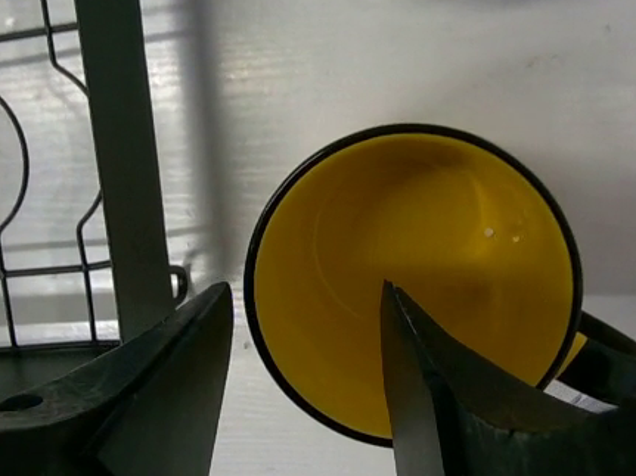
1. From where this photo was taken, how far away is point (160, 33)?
Along the camera's viewing axis, point (160, 33) is 9.3 inches out.
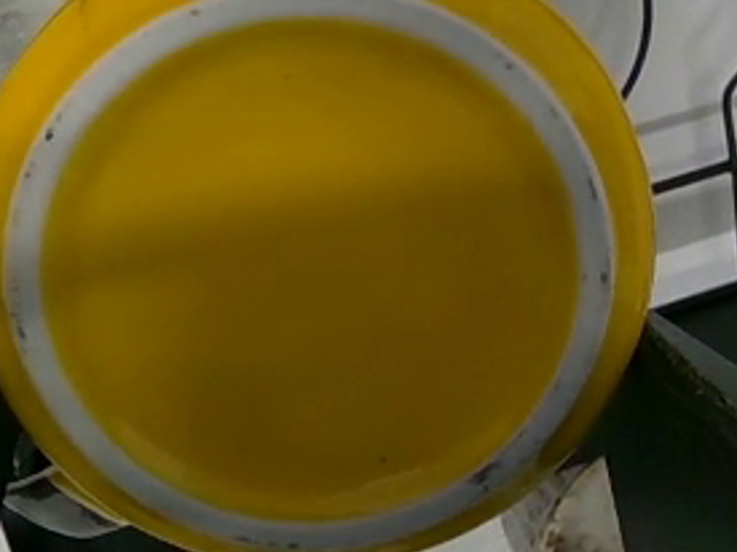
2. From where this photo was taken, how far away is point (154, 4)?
Along the camera's viewing axis, point (154, 4) is 4.1 inches out.
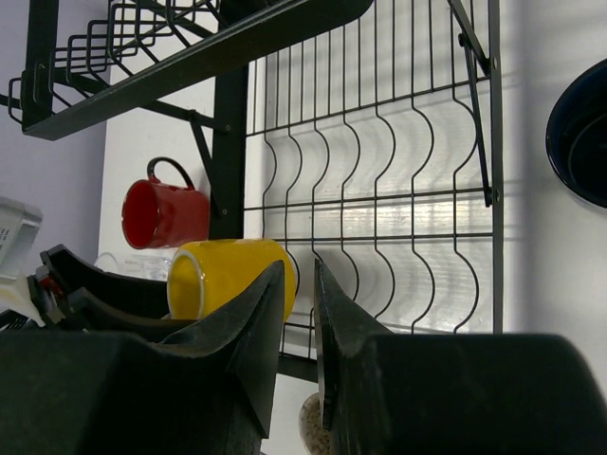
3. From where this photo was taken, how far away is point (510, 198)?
Along the camera's viewing axis, point (510, 198) is 11.9 inches out.
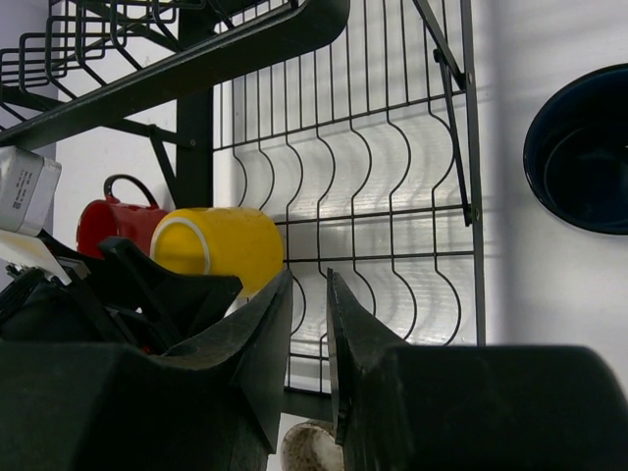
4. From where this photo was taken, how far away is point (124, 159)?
Along the camera's viewing axis, point (124, 159) is 22.2 inches out.
